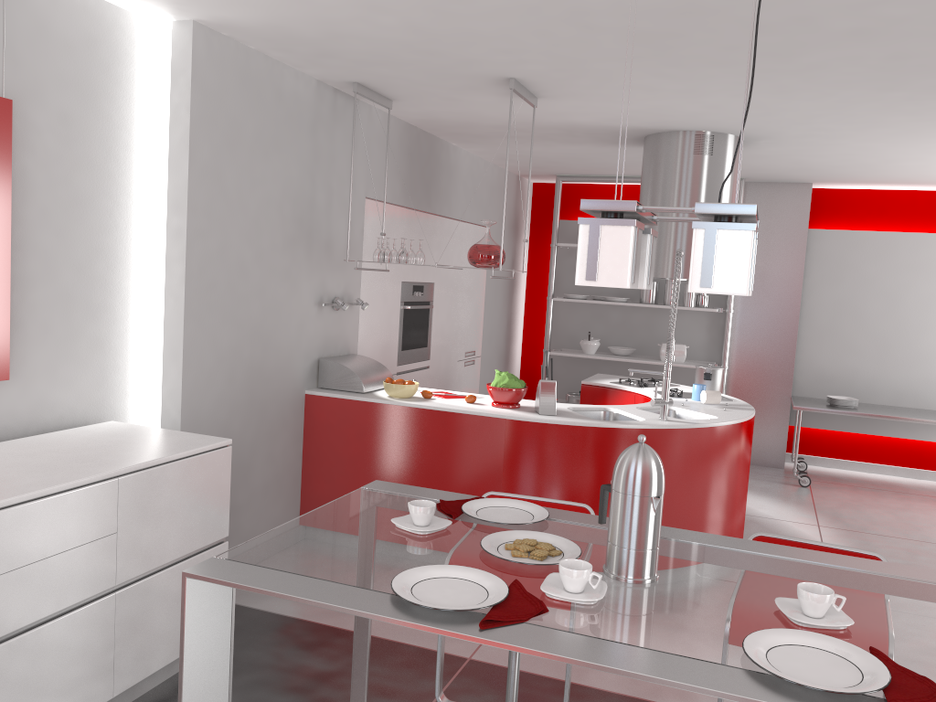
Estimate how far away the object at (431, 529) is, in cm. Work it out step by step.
Opposite edges: (390, 519), (451, 523)
True size ≈ 14.0 cm
Apparent size = √((451 − 390)² + (523 − 519)²) = 61 px
Focal length ≈ 810 px
Depth = focal length × true size / apparent size = 810 × 14.0 / 61 = 185.9 cm
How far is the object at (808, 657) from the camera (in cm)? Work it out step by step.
Opposite edges: (743, 643), (891, 679)
True size ≈ 23.9 cm
Apparent size = √((891 − 743)² + (679 − 643)²) = 152 px
Depth = focal length × true size / apparent size = 810 × 23.9 / 152 = 127.4 cm
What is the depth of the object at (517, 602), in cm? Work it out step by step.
Opposite edges: (521, 584), (480, 630)
True size ≈ 10.9 cm
Apparent size = √((521 − 480)² + (630 − 584)²) = 62 px
Depth = focal length × true size / apparent size = 810 × 10.9 / 62 = 142.4 cm
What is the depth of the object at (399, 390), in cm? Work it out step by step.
Opposite edges: (383, 387), (418, 388)
True size ≈ 19.6 cm
Apparent size = √((418 − 383)² + (388 − 387)²) = 35 px
Depth = focal length × true size / apparent size = 810 × 19.6 / 35 = 453.6 cm
